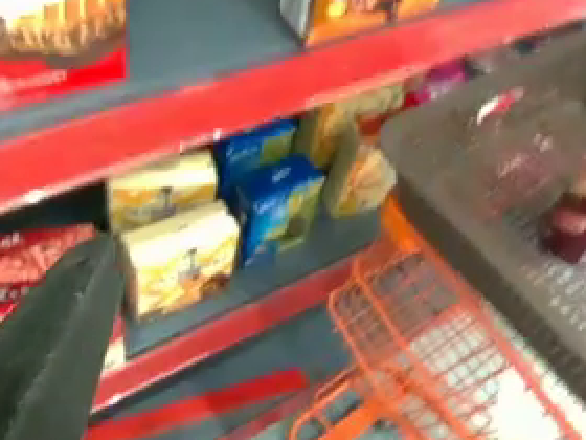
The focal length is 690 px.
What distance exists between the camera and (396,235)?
0.64 meters

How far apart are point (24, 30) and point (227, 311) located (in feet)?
1.58

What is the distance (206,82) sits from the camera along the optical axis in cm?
46.3

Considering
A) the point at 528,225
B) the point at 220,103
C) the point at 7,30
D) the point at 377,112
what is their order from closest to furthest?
the point at 7,30 < the point at 220,103 < the point at 528,225 < the point at 377,112

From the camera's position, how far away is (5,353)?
0.09m

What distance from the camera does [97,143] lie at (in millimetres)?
433

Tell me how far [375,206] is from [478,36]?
1.210ft

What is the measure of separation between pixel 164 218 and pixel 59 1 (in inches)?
13.87

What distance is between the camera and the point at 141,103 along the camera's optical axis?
441 mm

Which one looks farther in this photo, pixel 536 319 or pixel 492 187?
pixel 492 187

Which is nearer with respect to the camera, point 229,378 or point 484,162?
point 484,162

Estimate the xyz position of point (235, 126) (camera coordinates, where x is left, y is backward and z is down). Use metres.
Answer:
(0.041, -0.492, -0.064)

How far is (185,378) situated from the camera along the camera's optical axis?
1087 millimetres

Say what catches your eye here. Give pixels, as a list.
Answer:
- orange cart [484, 405]

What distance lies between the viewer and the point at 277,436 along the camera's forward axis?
1151mm

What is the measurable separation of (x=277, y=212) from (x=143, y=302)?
17.9 centimetres

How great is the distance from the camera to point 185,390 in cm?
107.7

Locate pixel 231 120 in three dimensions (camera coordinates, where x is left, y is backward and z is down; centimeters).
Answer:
(4.3, -48.8, -6.8)
